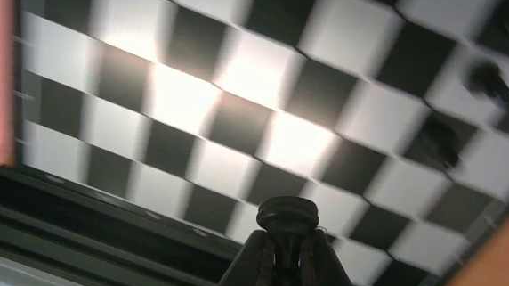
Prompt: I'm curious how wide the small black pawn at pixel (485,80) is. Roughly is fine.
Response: around 2 cm

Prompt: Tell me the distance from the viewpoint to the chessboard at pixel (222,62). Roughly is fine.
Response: around 17 cm

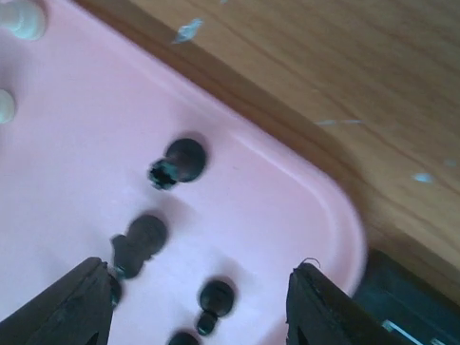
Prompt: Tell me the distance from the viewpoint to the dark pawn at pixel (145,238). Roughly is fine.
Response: around 15 cm

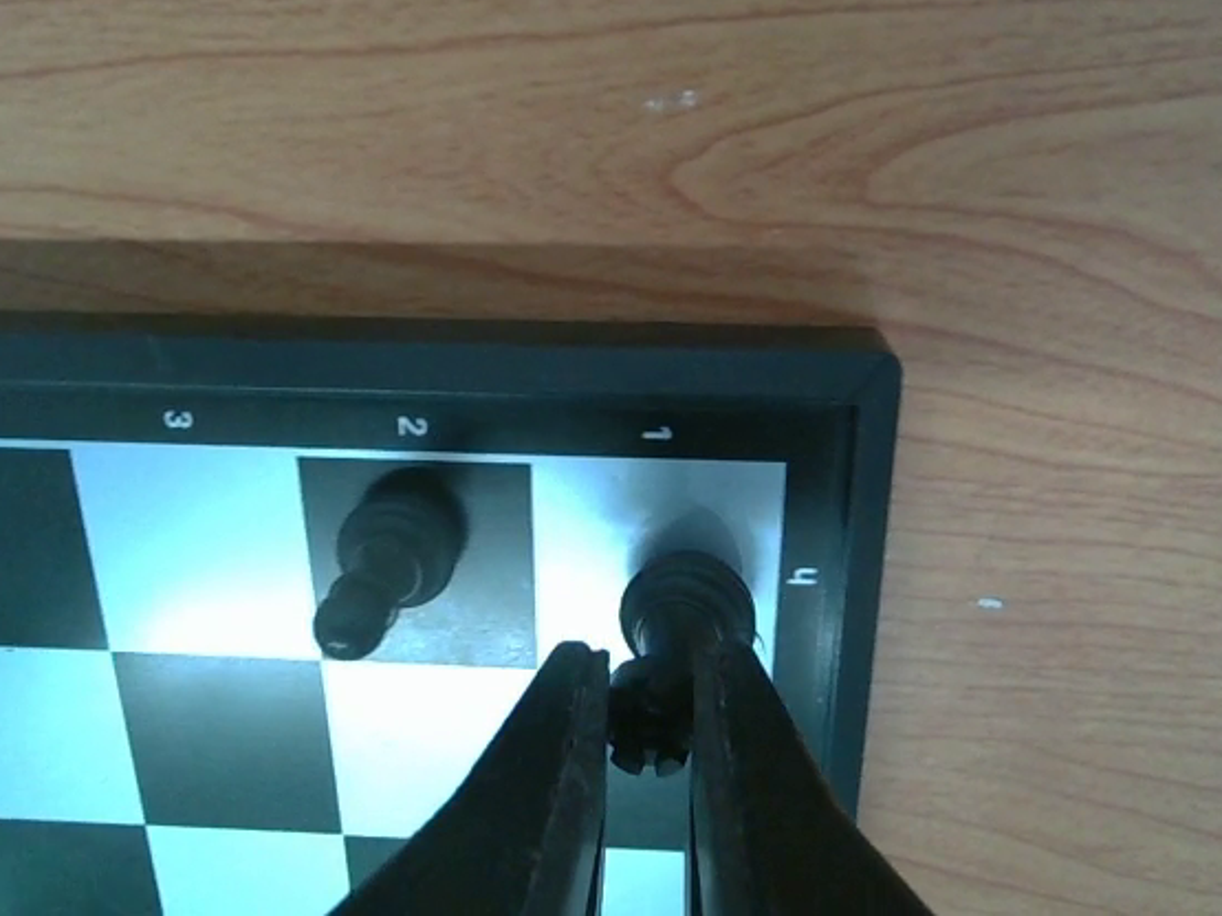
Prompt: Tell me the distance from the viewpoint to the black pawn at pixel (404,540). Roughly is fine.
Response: around 11 cm

